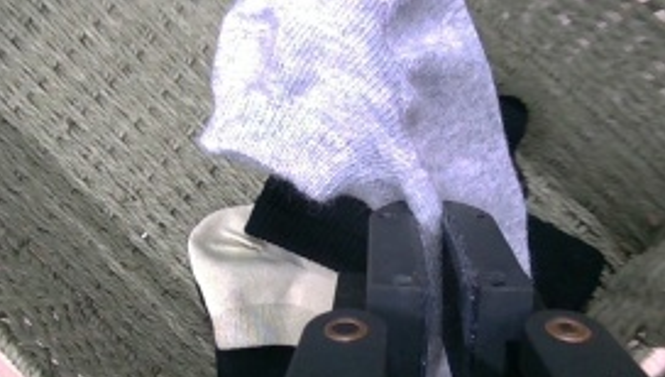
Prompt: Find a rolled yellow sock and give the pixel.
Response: not found

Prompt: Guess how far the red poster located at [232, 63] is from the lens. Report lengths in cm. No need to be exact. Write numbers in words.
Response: not in view

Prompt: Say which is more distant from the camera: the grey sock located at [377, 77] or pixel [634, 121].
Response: pixel [634, 121]

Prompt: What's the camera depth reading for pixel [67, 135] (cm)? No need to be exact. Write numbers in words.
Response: twenty-nine centimetres

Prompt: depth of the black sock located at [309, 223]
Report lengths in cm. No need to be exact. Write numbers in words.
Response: twenty-five centimetres

